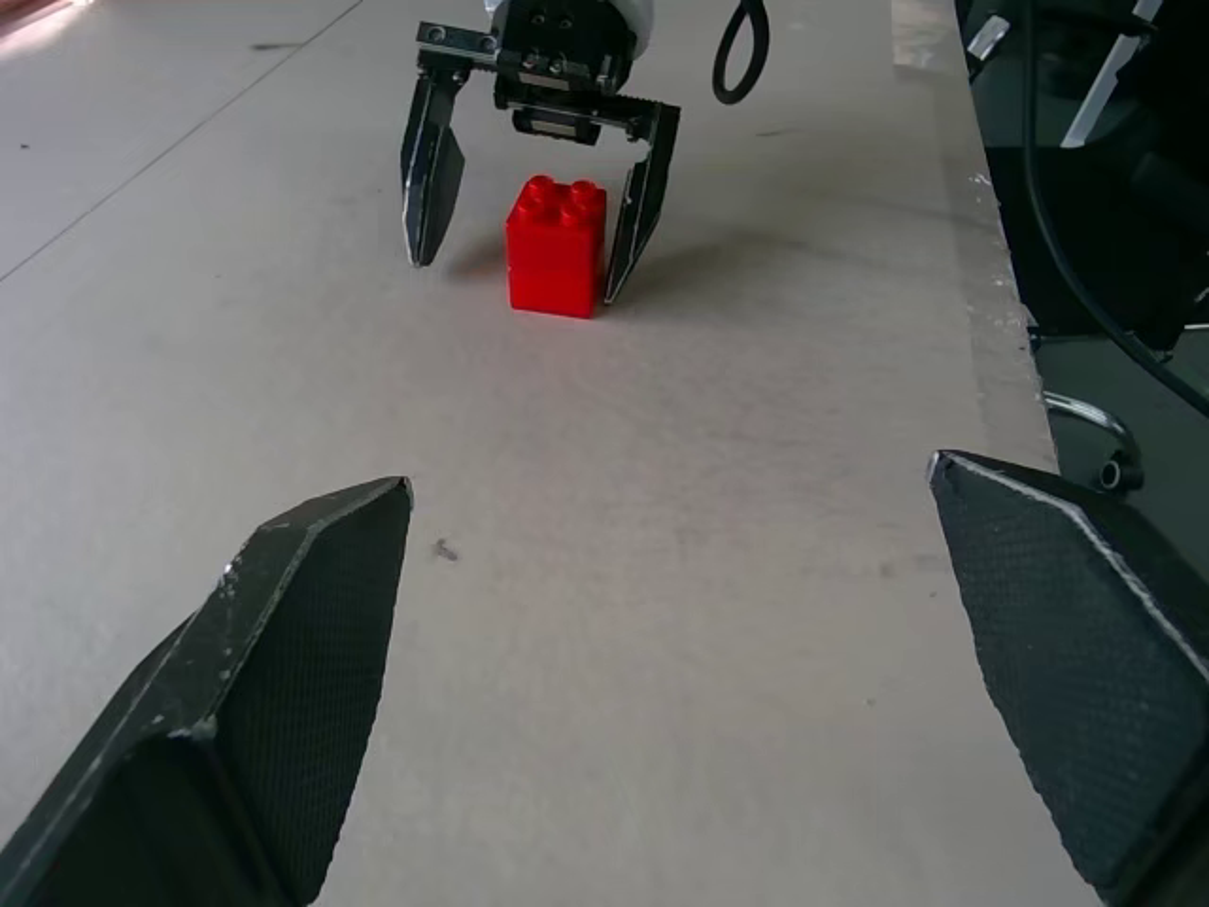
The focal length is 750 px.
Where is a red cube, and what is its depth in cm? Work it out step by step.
Pixel: (556, 222)
Endpoints: (549, 311), (559, 183)
Apparent size = √((559 - 549)² + (311 - 183)²) = 128 px
True size ≈ 4.5 cm
Distance from the camera = focal length · true size / apparent size = 750 · 4.5 / 128 = 26.4 cm
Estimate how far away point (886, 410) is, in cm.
24.5
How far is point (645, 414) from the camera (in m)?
0.240
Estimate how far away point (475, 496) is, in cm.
21.6
